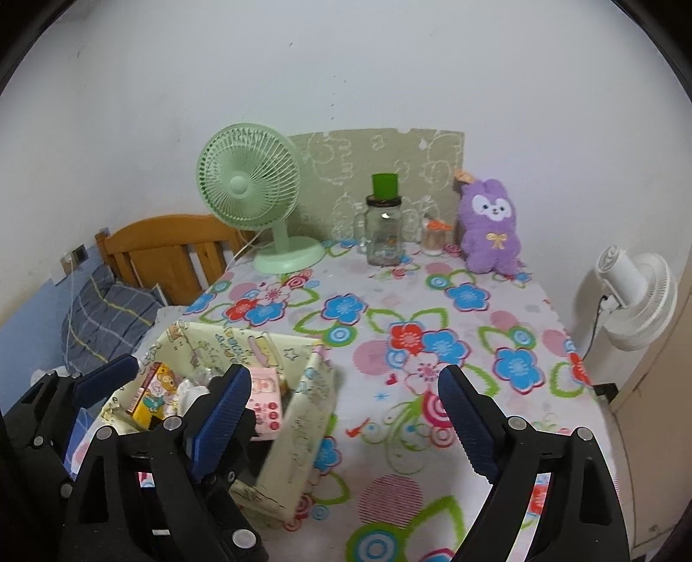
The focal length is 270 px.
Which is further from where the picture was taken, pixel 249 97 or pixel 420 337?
pixel 249 97

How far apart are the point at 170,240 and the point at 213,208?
45.3 centimetres

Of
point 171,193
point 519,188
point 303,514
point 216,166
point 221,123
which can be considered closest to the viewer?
point 303,514

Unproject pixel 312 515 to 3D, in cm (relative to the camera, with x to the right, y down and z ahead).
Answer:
(-2.8, 19.9, 18.0)

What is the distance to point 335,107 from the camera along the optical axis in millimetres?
502

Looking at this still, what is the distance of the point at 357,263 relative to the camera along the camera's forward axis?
0.572 metres

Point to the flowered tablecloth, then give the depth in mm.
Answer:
(389, 359), 340 mm

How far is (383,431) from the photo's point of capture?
0.254m

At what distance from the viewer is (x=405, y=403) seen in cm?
28.0

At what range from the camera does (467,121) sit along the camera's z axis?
45.4 cm

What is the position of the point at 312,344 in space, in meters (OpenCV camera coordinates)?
(-0.028, 0.044, 0.240)

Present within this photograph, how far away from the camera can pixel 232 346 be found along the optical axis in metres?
0.268

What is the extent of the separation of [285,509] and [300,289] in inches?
15.59

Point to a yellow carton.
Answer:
[152, 399]

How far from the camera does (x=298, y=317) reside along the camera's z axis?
43.2 centimetres

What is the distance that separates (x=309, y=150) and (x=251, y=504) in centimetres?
66.5

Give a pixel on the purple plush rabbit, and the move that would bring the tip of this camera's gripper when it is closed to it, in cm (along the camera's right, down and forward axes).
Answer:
(491, 226), offset (29.6, -17.7, 33.6)

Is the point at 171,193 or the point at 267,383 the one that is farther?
the point at 171,193

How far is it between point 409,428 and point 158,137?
99.7 centimetres

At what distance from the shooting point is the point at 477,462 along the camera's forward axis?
0.070m

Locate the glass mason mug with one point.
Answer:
[384, 235]
